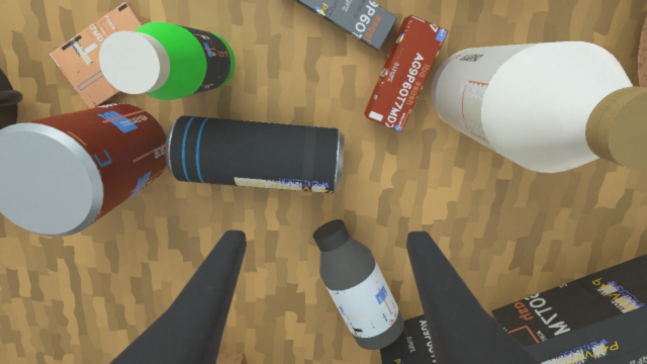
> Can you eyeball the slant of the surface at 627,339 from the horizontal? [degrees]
Approx. 0 deg.
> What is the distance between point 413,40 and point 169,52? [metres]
Approx. 0.17 meters.
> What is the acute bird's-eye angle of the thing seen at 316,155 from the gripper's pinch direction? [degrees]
Approx. 5 deg.
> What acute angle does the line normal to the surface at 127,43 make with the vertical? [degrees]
Approx. 0 deg.
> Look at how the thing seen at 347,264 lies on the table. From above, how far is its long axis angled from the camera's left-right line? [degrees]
Approx. 65 deg.
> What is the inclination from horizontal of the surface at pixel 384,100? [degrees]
Approx. 0 deg.
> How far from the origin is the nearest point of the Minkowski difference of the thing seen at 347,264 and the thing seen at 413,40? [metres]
Approx. 0.09 meters.
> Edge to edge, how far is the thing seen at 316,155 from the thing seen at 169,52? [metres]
Approx. 0.02 meters.
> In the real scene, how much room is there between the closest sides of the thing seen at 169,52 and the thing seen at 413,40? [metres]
Approx. 0.11 meters.
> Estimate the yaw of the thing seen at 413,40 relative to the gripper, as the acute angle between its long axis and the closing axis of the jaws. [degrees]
Approx. 69 deg.
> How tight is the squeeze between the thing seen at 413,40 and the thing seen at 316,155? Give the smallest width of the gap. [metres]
Approx. 0.02 meters.
